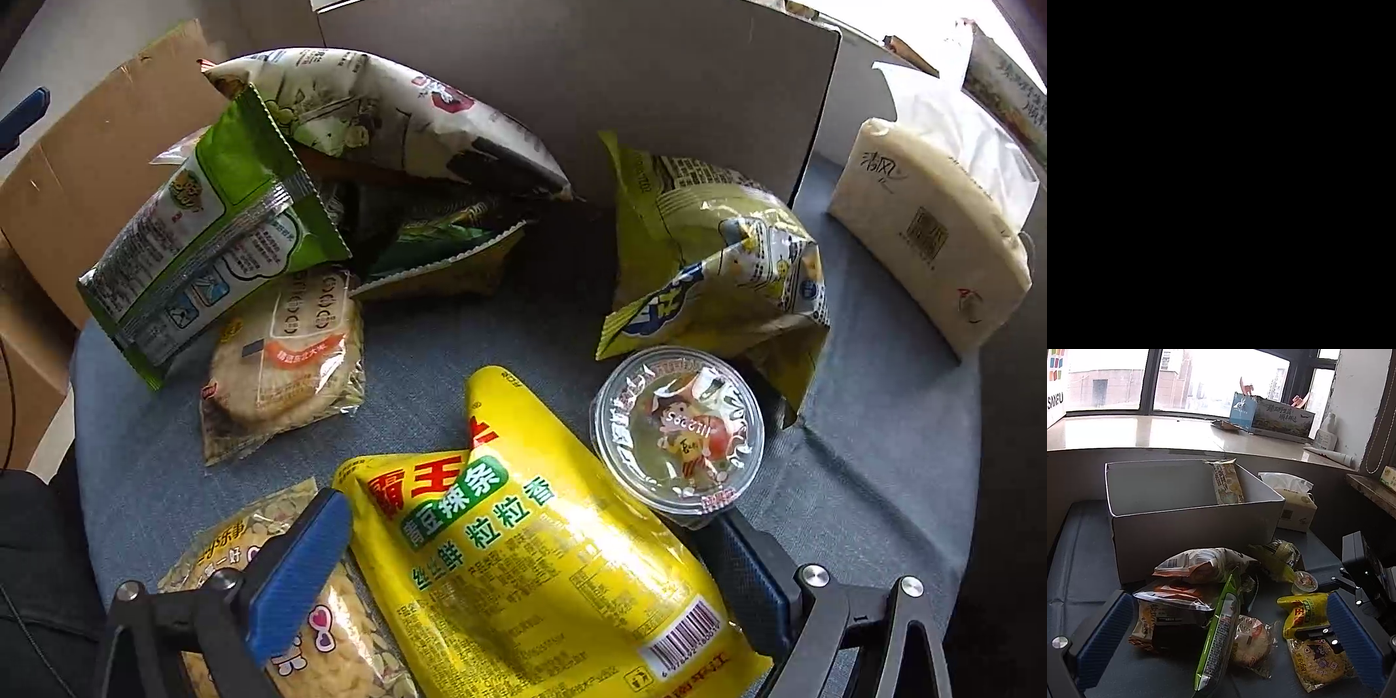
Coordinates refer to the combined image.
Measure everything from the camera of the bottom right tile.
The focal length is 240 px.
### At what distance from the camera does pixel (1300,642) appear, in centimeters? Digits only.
28.2

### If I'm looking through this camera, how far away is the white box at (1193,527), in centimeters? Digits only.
33.6

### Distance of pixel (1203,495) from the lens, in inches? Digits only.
21.7

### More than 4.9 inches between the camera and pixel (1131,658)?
Yes

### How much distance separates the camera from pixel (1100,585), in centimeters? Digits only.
31.5

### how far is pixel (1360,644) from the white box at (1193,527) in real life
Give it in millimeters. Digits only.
285

